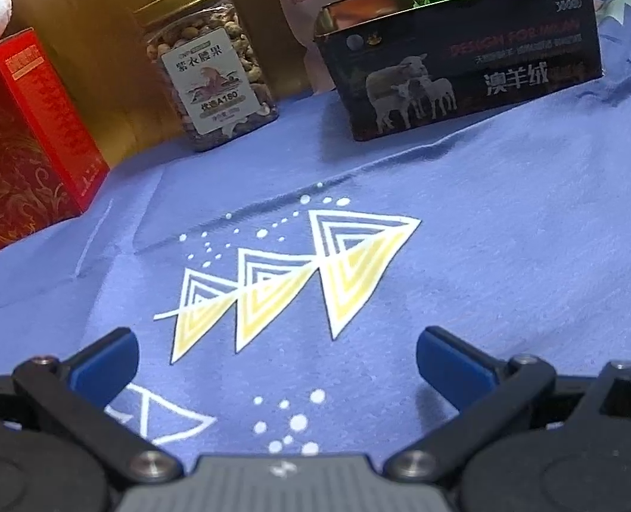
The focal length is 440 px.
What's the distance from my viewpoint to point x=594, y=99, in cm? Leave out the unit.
24
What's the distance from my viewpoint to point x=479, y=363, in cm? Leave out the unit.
10
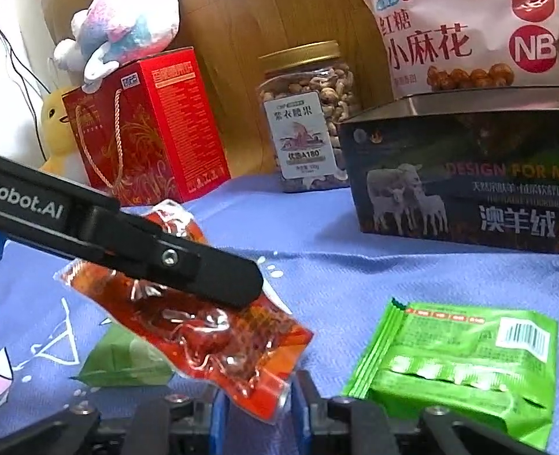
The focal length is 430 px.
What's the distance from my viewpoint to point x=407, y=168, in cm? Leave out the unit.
27
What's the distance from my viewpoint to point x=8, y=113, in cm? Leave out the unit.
77
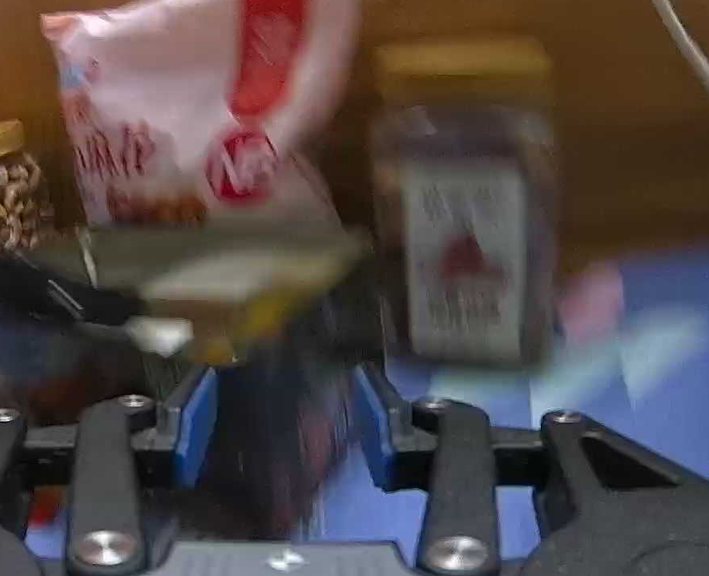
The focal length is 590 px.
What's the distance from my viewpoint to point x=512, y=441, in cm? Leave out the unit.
9
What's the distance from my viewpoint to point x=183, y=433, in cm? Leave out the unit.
9
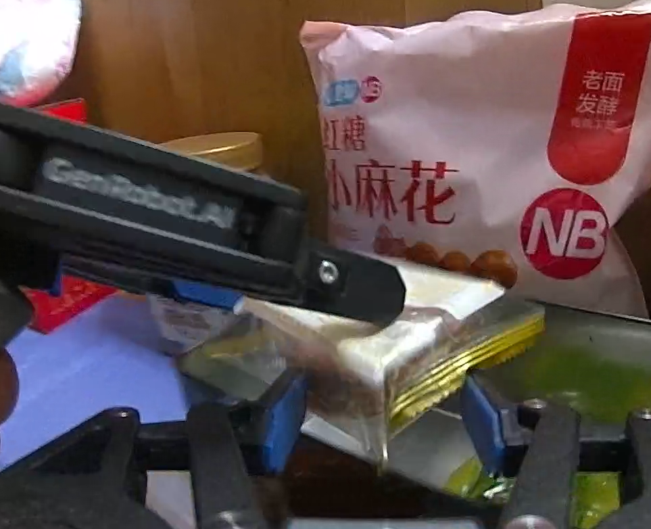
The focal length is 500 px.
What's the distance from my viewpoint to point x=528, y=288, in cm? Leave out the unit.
22
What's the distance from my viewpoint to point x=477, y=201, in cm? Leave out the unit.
24
